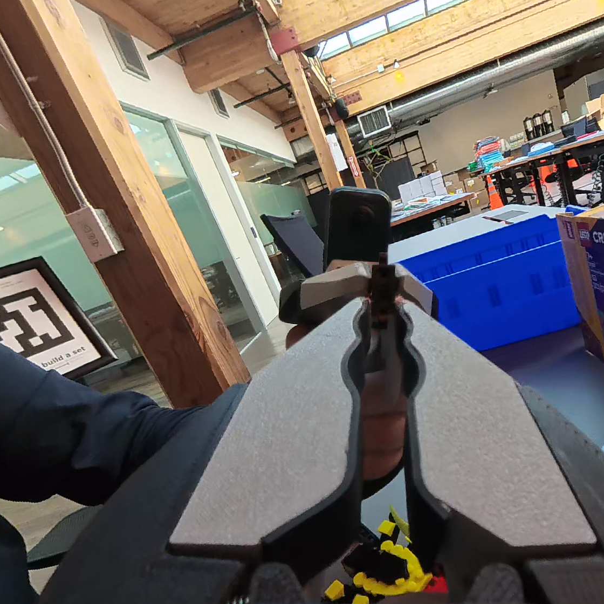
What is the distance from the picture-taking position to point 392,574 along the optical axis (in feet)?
0.706

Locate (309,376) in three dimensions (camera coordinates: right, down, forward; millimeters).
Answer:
(3, 17, 98)

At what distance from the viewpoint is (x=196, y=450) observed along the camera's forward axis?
82 millimetres

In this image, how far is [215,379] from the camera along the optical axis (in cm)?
123.1

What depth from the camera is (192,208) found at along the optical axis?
4.963 metres

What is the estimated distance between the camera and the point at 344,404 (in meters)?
0.088

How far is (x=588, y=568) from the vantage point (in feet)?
0.168

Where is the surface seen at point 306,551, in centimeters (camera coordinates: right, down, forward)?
(0.1, 3.9, 6.5)

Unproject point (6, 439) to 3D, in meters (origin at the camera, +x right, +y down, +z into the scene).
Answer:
(-0.246, 0.123, 0.421)

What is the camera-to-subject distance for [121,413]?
1.499ft

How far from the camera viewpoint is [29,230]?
353.1 cm

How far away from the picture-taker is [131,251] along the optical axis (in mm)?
1195
